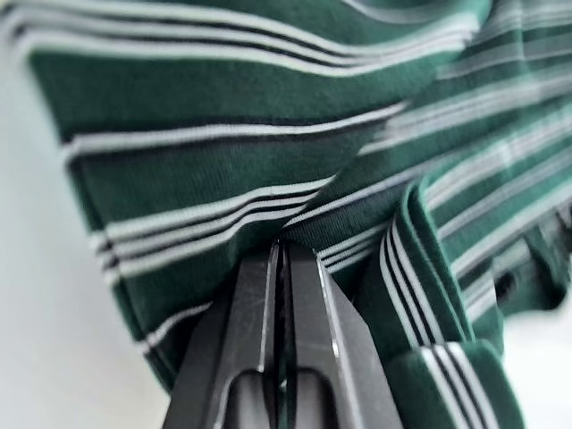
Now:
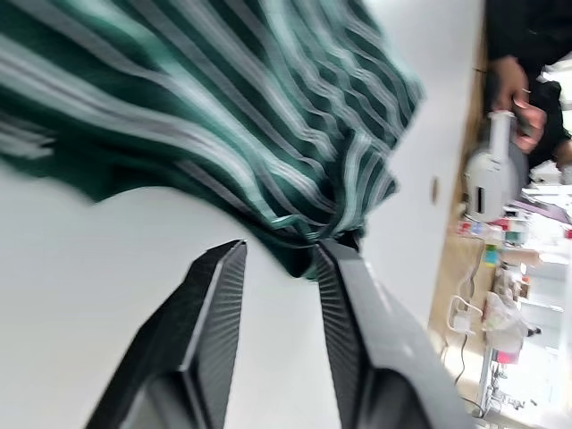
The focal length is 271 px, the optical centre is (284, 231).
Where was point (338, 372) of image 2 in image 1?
on the gripper
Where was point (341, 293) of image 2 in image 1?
on the gripper
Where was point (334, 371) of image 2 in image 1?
on the gripper
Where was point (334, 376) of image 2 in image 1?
on the gripper
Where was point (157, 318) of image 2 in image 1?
on the gripper
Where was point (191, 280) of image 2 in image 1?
on the gripper
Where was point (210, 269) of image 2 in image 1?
on the gripper
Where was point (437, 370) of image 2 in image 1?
on the gripper
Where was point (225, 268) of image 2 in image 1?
on the gripper
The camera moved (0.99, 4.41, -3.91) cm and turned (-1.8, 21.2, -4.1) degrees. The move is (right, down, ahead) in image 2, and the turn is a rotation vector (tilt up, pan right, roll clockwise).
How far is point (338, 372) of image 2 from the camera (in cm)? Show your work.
In image 1: it moves with the camera, so can't triangulate
Depth: about 6.7 cm
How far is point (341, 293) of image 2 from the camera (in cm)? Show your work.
In image 1: it moves with the camera, so can't triangulate
Depth: about 6.3 cm
